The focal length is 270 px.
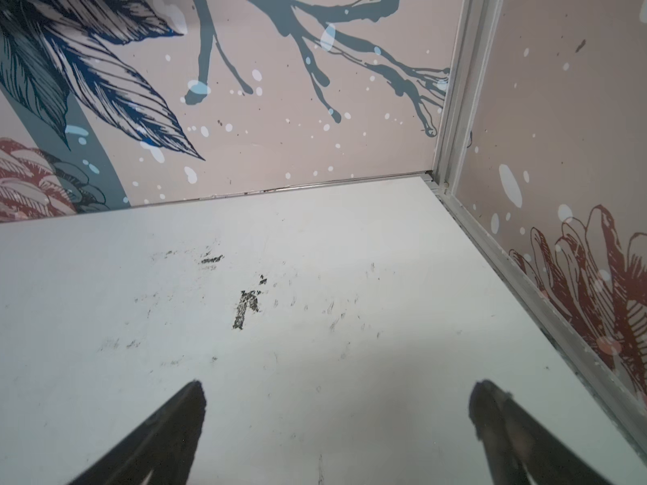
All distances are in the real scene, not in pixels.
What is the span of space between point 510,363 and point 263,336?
22.3 cm

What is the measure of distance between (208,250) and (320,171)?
23.8 cm

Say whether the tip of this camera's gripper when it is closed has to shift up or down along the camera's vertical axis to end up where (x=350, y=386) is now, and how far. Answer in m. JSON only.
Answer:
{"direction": "down", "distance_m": 0.063}

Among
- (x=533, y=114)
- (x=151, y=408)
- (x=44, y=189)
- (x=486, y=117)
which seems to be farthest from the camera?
(x=44, y=189)

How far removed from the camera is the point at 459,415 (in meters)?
0.203

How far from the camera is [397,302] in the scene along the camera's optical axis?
0.282 m

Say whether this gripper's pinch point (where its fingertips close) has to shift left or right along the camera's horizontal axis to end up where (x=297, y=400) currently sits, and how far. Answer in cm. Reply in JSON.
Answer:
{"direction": "left", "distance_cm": 2.6}

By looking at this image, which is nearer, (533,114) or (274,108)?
(533,114)

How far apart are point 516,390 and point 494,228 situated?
0.257 meters

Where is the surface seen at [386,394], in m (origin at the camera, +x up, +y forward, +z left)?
(-0.115, 0.219, -0.051)

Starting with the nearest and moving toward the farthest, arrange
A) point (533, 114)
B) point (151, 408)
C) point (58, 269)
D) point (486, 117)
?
point (151, 408)
point (533, 114)
point (58, 269)
point (486, 117)

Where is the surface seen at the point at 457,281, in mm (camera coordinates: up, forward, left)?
(-41, 297, -150)

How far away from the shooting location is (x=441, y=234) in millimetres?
355

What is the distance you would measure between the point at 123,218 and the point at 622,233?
1.996 ft

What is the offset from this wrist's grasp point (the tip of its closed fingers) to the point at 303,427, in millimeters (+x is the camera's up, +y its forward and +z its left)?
(-81, 113, 19)

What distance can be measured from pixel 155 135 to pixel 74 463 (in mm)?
395

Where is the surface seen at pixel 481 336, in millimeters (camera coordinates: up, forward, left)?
(-82, 248, -149)

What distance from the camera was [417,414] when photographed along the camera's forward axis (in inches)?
8.13

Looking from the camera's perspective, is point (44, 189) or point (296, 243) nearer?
point (296, 243)

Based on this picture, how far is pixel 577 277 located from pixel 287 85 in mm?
442

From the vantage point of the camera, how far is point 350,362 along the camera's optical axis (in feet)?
0.789

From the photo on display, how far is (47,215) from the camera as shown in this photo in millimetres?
490

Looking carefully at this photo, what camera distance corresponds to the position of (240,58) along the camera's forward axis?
15.51 inches

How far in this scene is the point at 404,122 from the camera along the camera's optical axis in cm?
46.1

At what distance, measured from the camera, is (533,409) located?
0.201 metres

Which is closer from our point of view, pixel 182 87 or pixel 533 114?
pixel 533 114

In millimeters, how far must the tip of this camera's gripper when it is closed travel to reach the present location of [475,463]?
162
